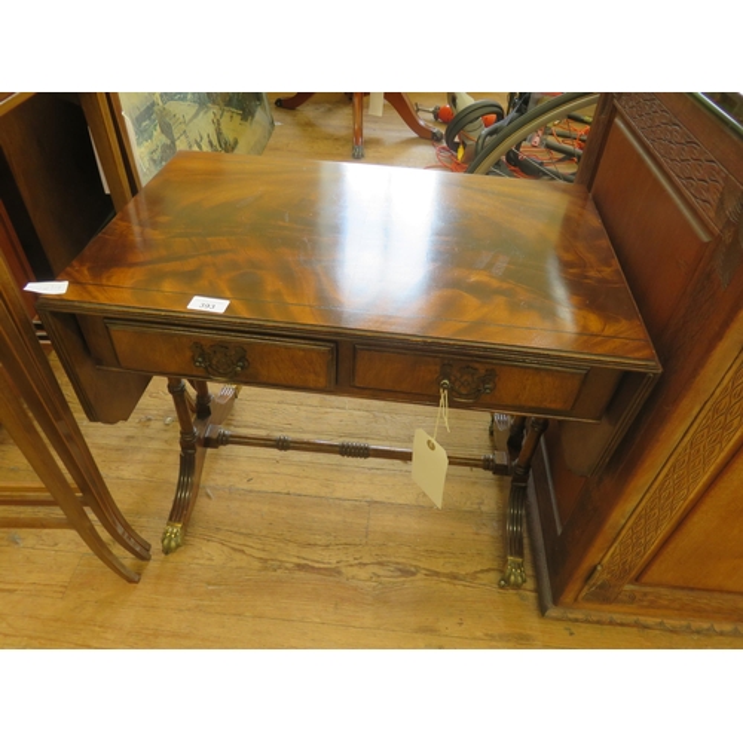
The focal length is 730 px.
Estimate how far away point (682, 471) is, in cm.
93.8
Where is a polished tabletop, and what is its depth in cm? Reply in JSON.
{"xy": [370, 254], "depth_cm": 97.6}
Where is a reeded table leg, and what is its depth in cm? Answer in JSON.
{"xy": [192, 449], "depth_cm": 134.1}
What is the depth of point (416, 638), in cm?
118.8
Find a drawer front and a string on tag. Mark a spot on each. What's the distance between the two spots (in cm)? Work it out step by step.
Drawer front: at (470, 379), depth ≈ 91.7 cm
String on tag: at (443, 409), depth ≈ 98.7 cm
Gap in the image plane ≈ 4.9 cm
Depth gap = 98.7 − 91.7 = 7.0 cm
Distance = √(gap in the image plane² + depth gap²) = √(4.9² + 7.0²) = 8.5 cm
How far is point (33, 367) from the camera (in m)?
0.95
